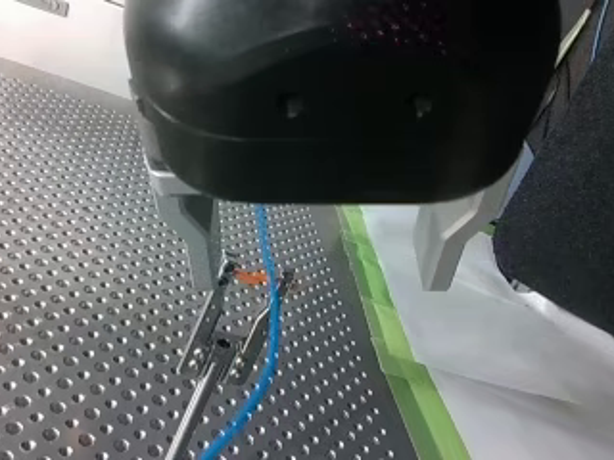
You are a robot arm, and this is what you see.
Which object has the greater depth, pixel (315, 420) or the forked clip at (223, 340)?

pixel (315, 420)

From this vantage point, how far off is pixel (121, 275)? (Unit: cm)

~47.2 centimeters

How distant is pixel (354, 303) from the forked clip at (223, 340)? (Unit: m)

~0.341 meters

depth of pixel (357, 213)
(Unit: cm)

~80.1 centimeters

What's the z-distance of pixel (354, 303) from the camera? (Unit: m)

~0.587 meters

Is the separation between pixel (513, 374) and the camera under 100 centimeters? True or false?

true

